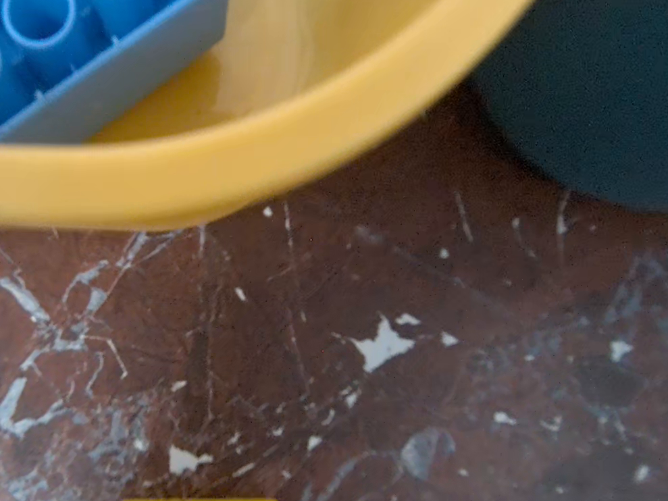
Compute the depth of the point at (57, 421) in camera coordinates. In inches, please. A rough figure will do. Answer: Around 3 inches.
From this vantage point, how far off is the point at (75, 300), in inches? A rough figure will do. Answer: Somewhere near 4 inches.
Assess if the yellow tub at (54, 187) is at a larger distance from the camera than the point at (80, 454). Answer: No.
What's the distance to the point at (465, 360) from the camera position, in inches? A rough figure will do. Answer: It's about 4 inches away.
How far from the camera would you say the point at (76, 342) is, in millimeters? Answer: Depth: 89 millimeters.
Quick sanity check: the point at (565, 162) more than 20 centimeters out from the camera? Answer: No.
